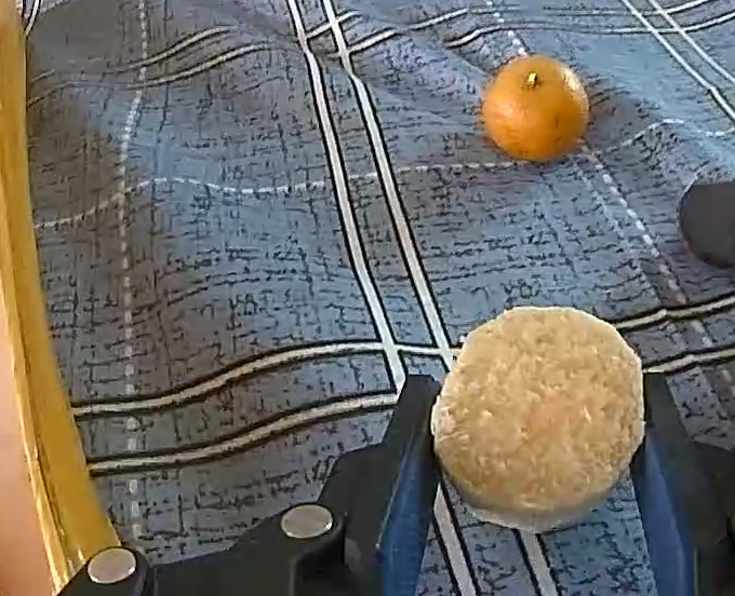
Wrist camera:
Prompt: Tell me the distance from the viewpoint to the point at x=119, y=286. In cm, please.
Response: 18.5

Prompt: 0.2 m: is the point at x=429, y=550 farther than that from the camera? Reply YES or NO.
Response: NO

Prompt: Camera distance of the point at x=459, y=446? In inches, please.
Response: 4.0

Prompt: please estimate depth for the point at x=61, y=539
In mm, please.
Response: 104

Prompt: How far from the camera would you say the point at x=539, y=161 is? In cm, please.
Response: 20.3

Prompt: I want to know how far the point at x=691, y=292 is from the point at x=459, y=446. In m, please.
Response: 0.107

